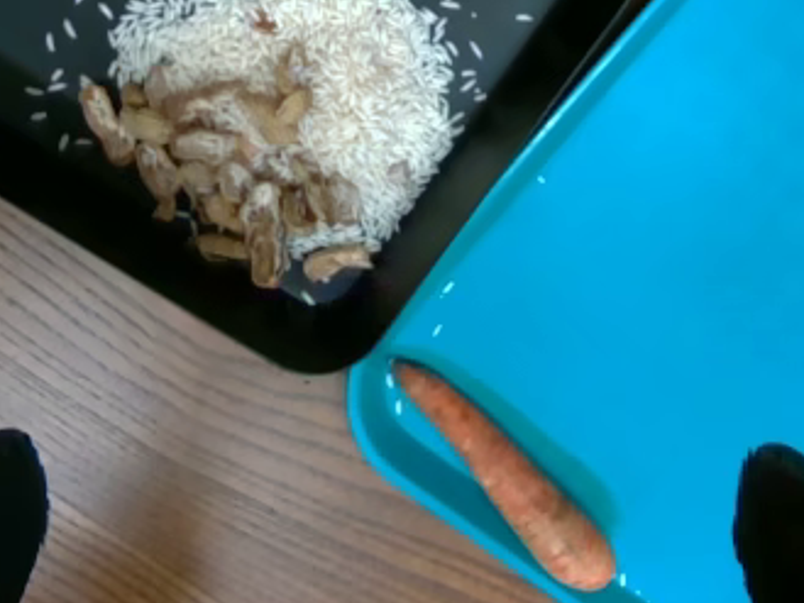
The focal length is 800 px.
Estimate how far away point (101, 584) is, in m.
0.33
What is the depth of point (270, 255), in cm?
28.8
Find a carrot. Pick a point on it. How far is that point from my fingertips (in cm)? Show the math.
Where the fingertips would meet: at (385, 475), depth ~ 9.5 cm
Carrot: at (563, 535), depth ~ 30.6 cm
Ahead = object depth - fingertip depth = 30.6 - 9.5 = 21.1 cm
Right of the fingertips ~ 6.7 cm
Down from the fingertips ~ 9.9 cm
Straight-line distance = sqrt(ahead**2 + right**2 + down**2) = sqrt(21.1**2 + 6.7**2 + 9.9**2) = 24.3 cm
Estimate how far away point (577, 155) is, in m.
0.30
